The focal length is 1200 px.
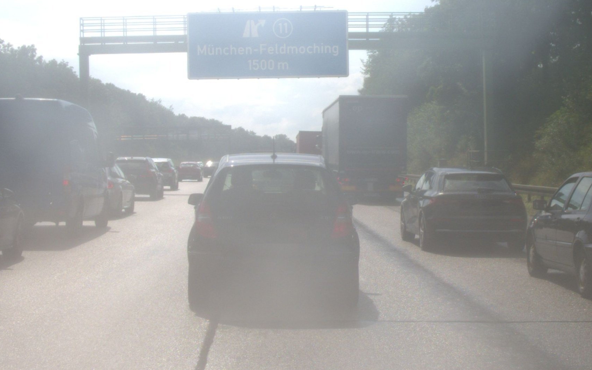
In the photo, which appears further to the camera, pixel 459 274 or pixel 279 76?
pixel 279 76

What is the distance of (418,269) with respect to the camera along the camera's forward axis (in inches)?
654

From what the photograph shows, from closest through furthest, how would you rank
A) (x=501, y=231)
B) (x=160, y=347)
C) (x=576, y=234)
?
1. (x=160, y=347)
2. (x=576, y=234)
3. (x=501, y=231)

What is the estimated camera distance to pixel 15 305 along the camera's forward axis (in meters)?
12.2

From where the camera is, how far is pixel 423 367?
8878 millimetres

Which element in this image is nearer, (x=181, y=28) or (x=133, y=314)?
(x=133, y=314)

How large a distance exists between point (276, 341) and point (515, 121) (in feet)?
201

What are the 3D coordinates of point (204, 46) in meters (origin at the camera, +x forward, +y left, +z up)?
(59.38, 4.56, 6.84)

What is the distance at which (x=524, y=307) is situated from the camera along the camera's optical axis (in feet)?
41.0

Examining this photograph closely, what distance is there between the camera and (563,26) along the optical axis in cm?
6682

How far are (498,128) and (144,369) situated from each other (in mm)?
52483

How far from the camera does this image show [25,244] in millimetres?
17897

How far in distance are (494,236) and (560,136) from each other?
37847 millimetres

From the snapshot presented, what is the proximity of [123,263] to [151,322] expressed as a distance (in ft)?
21.1

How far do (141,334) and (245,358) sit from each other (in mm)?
1554

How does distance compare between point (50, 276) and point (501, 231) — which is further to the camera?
point (501, 231)

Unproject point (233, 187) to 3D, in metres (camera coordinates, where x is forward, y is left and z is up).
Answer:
(11.65, 0.61, -0.03)

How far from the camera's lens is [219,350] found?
946 cm

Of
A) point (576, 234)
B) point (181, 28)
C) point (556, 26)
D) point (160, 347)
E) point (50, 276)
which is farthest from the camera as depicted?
point (556, 26)

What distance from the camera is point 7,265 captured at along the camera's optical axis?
17084 millimetres

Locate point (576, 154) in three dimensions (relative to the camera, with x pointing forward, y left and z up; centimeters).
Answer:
(4747, -1113, 119)

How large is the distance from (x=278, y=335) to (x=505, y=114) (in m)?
59.9

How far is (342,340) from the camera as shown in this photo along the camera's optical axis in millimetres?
10550
